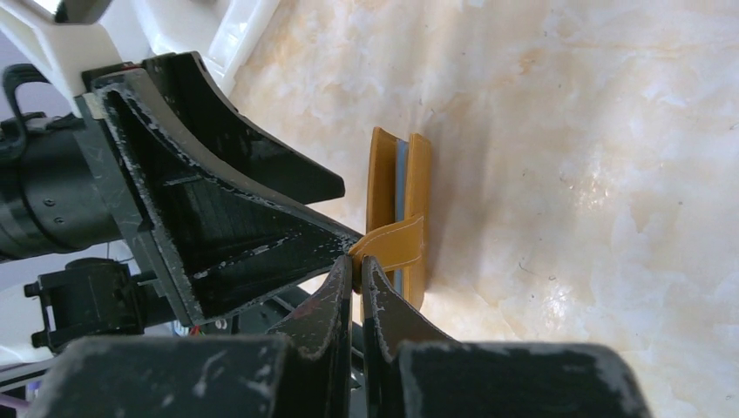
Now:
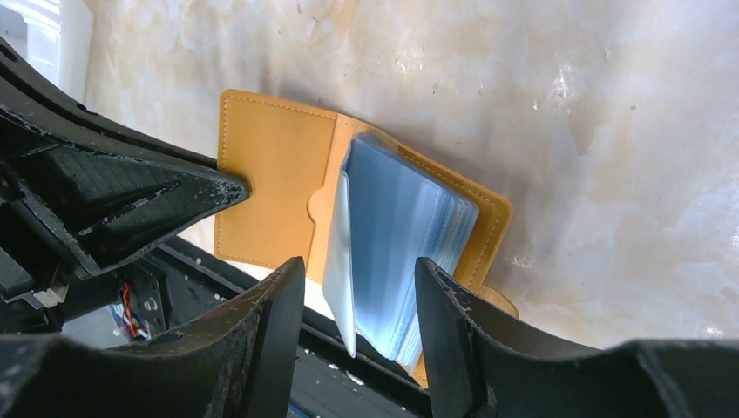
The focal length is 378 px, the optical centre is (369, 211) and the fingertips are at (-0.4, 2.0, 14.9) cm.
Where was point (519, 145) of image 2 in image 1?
[591, 220]
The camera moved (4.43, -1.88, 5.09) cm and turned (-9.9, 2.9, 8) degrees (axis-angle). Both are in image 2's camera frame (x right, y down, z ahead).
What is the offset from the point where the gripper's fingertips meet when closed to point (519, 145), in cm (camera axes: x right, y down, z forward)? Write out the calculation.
In image 1: (591, 220)
Lens distortion: small
With the camera's turn undone = (591, 220) rotated by (9.9, -2.9, -8) degrees = (564, 126)
Shift in x = 564 - 519 = 45 px
Pixels from centre = 564 - 369 = 195 px
Depth = (focal length × move right - pixels from centre × move ahead) / shift = (378 × 4.43 - 195 × 5.09) / 45 = (1674.54 - 992.55) / 45 = 681.99 / 45 = 15.2 cm
Right of the camera = (x - centre x) × depth / focal length = (519 - 369) × 15.2 / 378 = 6.0 cm
Down from the camera = (y - centre y) × depth / focal length = (145 - 211) × 15.2 / 378 = -2.7 cm
From the fingertips = (right, down, depth) - fingertips = (6.0, -2.7, 15.2) - (-0.4, 2.0, 14.9) = (6.4, -4.7, 0.3) cm
Would closing now pinch that exact spot? no
